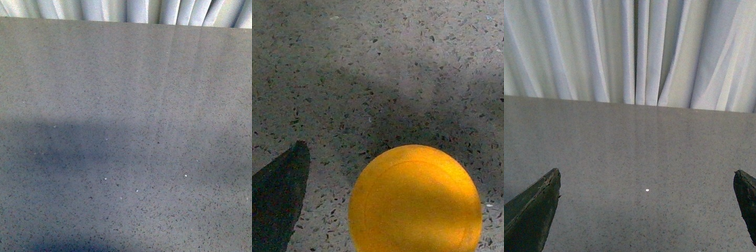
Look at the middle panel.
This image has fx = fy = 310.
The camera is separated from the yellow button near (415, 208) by eight centimetres.
